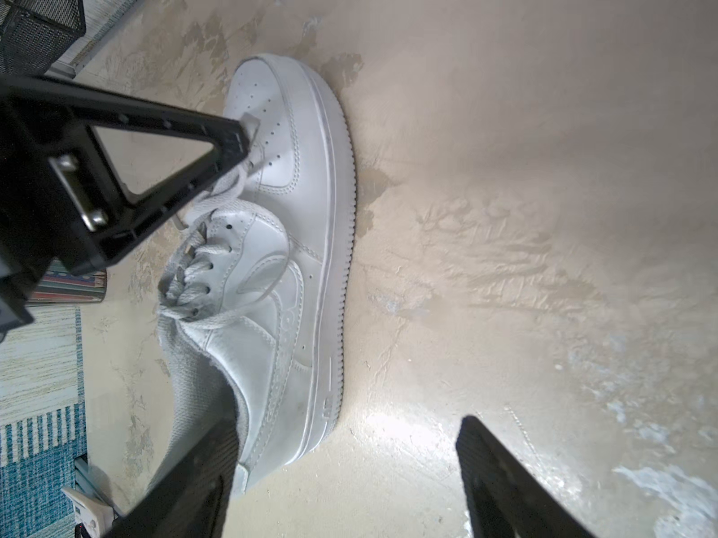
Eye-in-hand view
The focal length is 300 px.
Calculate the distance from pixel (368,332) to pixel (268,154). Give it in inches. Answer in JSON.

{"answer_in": 5.2}

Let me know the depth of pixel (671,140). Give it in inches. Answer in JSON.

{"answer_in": 5.4}

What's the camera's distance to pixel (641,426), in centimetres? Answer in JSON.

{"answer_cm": 14.8}

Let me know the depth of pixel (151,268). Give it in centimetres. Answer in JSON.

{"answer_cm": 39.6}

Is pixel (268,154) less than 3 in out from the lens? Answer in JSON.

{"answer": false}

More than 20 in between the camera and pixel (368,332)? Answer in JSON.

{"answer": false}

